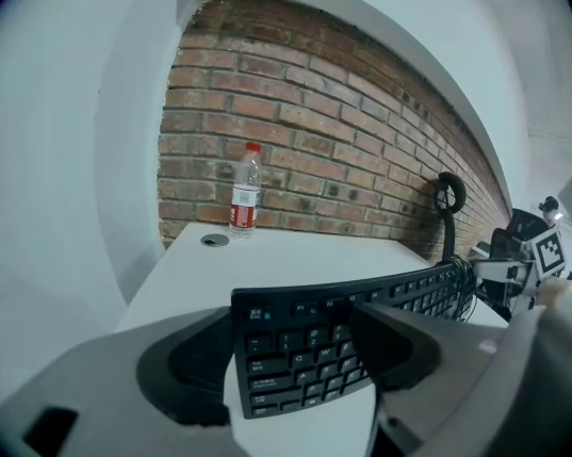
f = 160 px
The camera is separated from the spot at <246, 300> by three inches.
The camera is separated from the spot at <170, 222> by sixteen inches.
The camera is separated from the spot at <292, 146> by sixteen inches.
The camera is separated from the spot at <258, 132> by fifteen inches.
